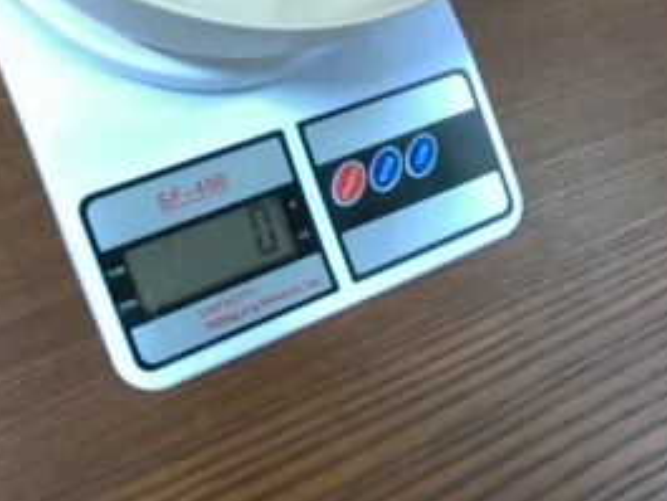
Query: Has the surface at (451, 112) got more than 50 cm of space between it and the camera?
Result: no
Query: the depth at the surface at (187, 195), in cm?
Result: 25.2 cm
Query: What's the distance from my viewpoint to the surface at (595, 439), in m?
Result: 0.308 m
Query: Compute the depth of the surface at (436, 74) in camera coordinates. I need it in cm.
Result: 28.3 cm
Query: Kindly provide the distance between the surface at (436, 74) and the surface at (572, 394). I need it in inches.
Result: 5.1 in
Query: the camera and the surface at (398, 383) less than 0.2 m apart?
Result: no
